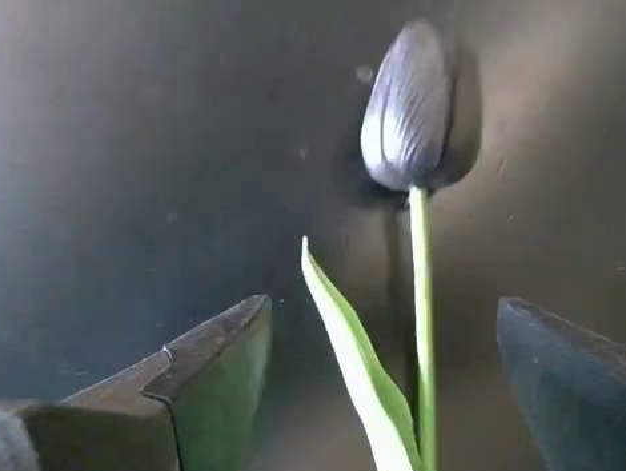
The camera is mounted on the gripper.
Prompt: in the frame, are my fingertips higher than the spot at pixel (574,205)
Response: No.

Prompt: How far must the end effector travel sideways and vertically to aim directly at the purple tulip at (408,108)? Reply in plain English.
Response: Roughly 0.2 inches to the right and 2.0 inches up.

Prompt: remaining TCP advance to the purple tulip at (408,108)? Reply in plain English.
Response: Approximately 0.7 inches.

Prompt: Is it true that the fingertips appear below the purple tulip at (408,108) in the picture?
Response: Yes.

